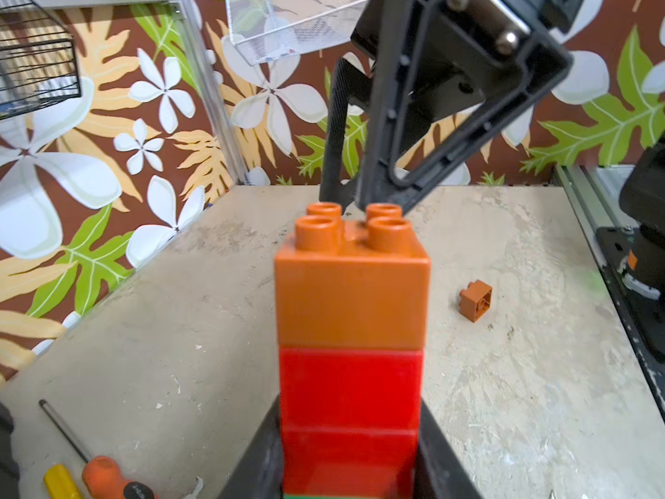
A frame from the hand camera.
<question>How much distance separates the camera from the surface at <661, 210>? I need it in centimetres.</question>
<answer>The depth is 27.7 cm.</answer>
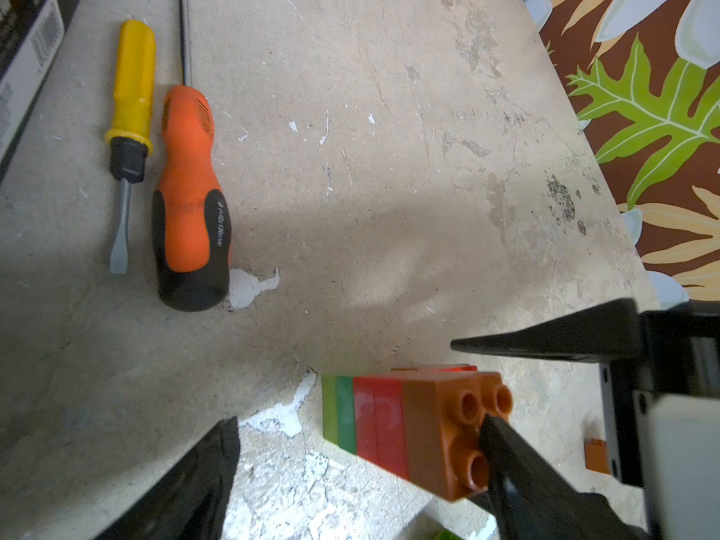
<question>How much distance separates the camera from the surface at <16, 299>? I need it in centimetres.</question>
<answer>The depth is 12.4 cm.</answer>
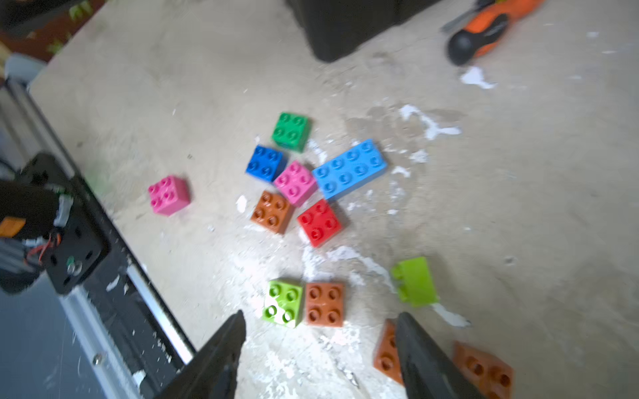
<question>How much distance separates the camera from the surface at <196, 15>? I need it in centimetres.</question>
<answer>The depth is 33.6 cm.</answer>
